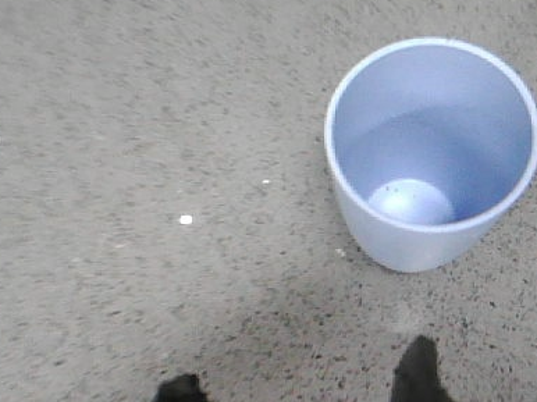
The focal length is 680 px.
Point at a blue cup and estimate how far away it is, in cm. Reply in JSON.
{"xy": [434, 127], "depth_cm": 30.4}
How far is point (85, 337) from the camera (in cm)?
34.8
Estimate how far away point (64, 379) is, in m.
0.343
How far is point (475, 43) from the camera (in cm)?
37.7
